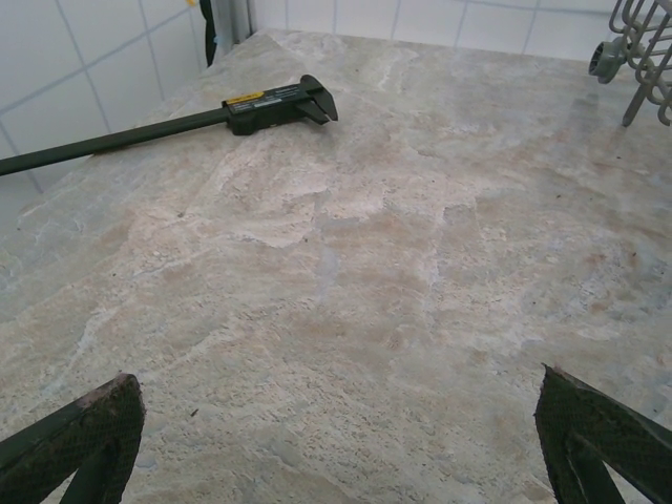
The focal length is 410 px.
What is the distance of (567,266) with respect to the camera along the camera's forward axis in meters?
0.202

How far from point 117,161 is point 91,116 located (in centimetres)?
10.2

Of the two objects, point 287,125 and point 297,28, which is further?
point 297,28

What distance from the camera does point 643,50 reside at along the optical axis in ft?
1.019

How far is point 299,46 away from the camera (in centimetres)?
42.8

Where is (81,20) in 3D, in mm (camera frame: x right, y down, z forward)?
(-192, -177, 308)

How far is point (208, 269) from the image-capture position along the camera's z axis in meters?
0.198

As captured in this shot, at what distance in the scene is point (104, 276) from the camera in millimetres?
194

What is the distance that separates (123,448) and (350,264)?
131mm

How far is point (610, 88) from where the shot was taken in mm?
361

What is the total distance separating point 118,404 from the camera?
85 millimetres

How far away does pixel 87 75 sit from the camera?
1.057ft

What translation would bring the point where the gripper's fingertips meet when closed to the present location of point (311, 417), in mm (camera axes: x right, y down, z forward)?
(-10, 25, 51)

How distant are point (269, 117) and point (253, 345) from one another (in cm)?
18.3

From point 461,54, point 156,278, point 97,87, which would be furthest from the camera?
point 461,54

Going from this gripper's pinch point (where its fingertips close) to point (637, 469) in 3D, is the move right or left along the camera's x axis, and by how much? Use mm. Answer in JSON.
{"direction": "right", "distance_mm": 47}

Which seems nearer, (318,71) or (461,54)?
(318,71)

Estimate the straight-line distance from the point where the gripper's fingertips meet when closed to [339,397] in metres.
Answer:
0.060

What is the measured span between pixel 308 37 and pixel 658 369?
1.417 ft

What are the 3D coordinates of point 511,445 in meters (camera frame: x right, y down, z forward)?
(0.061, 0.066, 0.140)

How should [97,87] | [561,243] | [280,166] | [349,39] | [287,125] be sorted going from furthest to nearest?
[349,39] → [97,87] → [287,125] → [280,166] → [561,243]

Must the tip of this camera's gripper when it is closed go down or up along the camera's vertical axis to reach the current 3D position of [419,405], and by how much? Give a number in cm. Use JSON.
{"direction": "down", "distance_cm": 2.3}

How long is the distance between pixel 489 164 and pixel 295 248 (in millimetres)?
146

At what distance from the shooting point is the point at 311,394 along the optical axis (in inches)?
6.02

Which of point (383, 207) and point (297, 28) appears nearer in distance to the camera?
point (383, 207)

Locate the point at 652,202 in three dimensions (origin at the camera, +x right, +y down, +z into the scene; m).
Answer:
(0.189, -0.031, 0.242)

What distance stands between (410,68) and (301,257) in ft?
0.879
